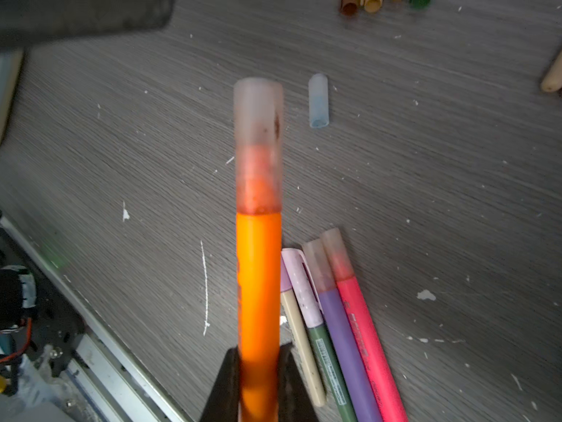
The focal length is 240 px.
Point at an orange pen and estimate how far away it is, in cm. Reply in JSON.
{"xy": [257, 93], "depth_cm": 6.8}
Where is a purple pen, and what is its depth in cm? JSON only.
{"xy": [362, 396], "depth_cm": 16.3}
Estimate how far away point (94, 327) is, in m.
0.259
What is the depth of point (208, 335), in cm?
21.9
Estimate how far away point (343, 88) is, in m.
0.202
